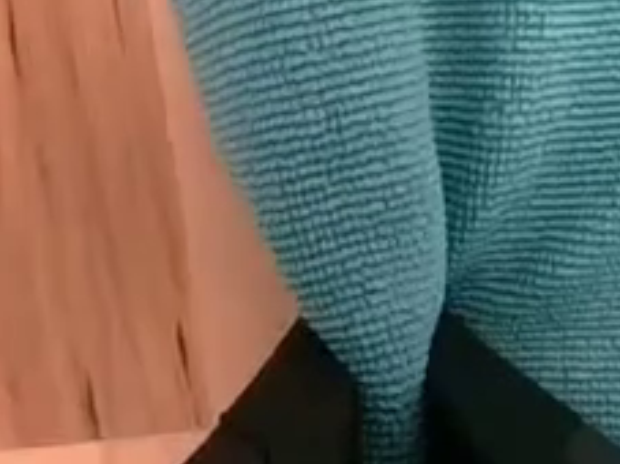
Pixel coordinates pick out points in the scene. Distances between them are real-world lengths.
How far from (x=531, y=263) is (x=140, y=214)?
4.5 cm

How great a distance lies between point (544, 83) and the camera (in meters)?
0.097

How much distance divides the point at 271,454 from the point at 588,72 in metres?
0.056

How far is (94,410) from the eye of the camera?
0.107 metres

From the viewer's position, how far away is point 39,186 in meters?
0.103

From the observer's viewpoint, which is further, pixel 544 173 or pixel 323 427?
pixel 544 173

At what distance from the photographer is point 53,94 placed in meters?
0.100

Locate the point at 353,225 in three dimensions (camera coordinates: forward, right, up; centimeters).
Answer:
(8.9, 0.4, 0.1)

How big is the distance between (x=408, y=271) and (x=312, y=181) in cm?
1.4

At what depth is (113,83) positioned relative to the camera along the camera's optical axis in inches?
3.92

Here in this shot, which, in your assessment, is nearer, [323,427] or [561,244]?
[323,427]

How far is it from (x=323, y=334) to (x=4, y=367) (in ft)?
0.139

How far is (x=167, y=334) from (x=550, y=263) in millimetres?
45

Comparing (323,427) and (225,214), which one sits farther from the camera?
(225,214)

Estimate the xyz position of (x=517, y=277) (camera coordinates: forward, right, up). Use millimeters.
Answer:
(102, 24, -5)

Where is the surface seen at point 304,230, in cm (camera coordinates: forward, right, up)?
(8.9, -0.1, 0.0)

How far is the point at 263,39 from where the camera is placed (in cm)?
8.7

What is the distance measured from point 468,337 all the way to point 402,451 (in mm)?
14

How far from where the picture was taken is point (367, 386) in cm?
9.1

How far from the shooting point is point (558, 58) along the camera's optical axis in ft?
0.316

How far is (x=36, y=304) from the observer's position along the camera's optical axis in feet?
0.346
